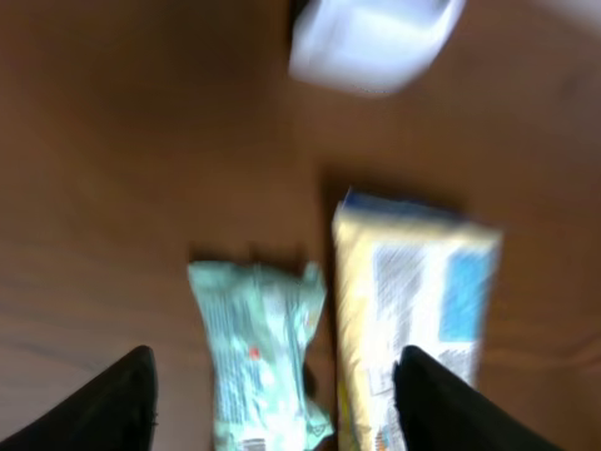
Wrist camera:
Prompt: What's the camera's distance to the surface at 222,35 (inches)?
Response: about 9.6in

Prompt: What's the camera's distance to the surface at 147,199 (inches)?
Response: about 8.7in

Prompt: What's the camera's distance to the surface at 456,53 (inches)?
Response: about 13.1in

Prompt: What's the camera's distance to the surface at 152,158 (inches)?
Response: about 8.8in

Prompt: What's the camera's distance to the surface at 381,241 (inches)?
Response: about 9.3in

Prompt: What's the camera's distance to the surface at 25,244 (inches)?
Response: about 7.6in

